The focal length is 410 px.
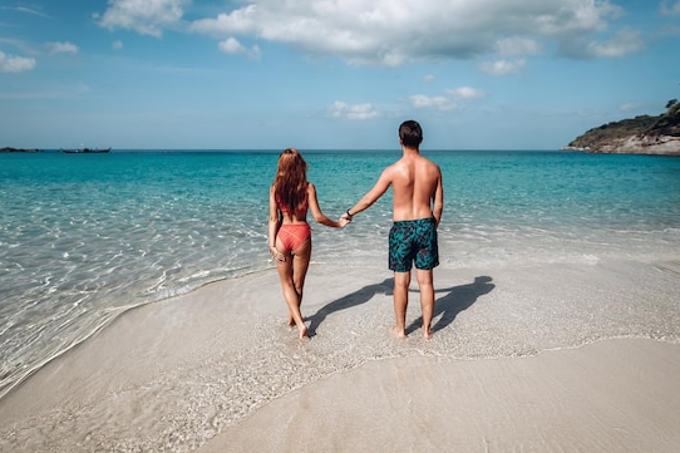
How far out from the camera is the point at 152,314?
580 cm

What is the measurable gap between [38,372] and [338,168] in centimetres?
4798

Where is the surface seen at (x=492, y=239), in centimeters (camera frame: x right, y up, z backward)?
(400, -33, -1058)

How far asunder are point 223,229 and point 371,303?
23.9ft

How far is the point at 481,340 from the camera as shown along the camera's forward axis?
4.64 m

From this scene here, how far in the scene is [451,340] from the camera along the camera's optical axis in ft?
15.2

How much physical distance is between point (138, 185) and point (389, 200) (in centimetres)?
1750

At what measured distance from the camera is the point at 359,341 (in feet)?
15.3

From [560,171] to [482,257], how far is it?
4072 cm

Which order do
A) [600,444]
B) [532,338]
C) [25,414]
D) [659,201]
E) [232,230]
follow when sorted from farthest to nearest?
1. [659,201]
2. [232,230]
3. [532,338]
4. [25,414]
5. [600,444]

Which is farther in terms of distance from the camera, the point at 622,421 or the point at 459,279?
the point at 459,279

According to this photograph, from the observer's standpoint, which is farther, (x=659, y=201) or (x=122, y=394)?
(x=659, y=201)

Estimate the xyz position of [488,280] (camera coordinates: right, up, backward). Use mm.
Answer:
(2591, -941, -7009)

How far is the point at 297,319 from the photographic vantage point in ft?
15.9

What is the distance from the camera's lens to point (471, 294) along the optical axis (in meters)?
6.32

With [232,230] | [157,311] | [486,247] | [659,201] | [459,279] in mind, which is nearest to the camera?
[157,311]

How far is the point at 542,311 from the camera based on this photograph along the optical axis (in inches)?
214

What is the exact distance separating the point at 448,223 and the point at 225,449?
10.8 m

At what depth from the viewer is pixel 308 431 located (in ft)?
10.3

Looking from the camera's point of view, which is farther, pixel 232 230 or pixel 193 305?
pixel 232 230

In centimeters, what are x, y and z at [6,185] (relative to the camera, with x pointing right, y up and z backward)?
(-2050, 253, -2558)

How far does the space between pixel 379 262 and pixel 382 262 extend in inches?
2.0

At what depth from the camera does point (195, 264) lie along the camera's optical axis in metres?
8.38
